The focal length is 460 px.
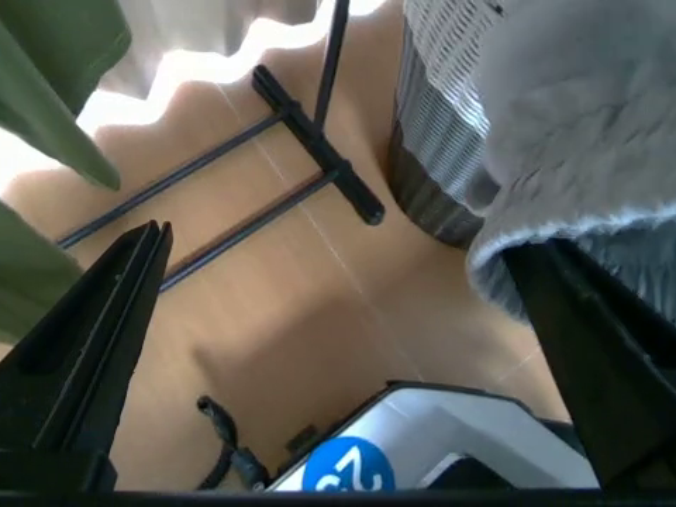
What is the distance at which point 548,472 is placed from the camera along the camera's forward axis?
0.564 metres

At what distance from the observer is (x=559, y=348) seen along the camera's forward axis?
0.171 metres

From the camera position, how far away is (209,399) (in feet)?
2.323

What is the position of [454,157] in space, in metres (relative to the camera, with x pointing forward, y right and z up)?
(0.644, 0.160, 0.135)

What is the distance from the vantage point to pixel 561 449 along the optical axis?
1.884 feet

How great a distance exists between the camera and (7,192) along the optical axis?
2.470 ft

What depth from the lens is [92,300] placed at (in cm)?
15.7

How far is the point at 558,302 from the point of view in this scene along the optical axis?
17.3cm

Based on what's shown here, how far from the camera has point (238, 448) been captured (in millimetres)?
696

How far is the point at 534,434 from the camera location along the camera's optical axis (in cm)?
57.4
